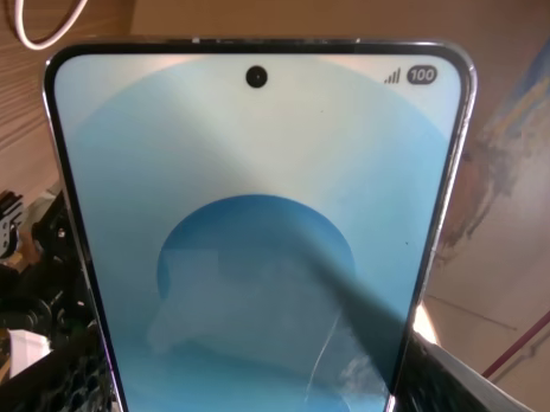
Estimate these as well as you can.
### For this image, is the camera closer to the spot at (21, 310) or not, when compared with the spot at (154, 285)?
No.

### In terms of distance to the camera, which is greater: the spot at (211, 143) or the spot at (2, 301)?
spot at (2, 301)

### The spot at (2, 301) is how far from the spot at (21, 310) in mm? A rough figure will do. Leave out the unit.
31

